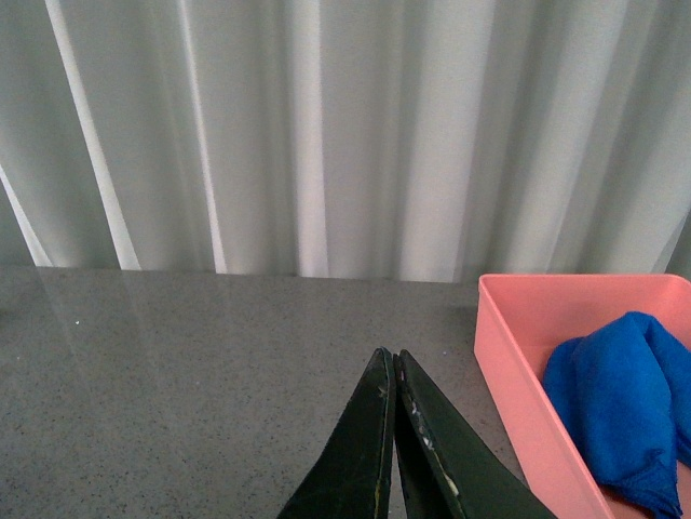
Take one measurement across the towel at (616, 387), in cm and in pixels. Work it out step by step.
Real size ≈ 16.2 cm
Edges: (616, 320), (616, 493)
Apparent size = 493 − 320 = 173 px
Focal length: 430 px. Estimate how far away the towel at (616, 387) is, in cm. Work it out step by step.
Distance = focal length × real size ÷ apparent size = 430 × 16.2 ÷ 173 = 40.3 cm
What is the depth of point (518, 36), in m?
0.531
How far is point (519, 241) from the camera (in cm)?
66.1
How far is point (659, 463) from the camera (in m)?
0.339
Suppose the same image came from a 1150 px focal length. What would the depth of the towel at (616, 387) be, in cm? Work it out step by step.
Distance = focal length × real size ÷ apparent size = 1150 × 16.2 ÷ 173 = 107.7 cm
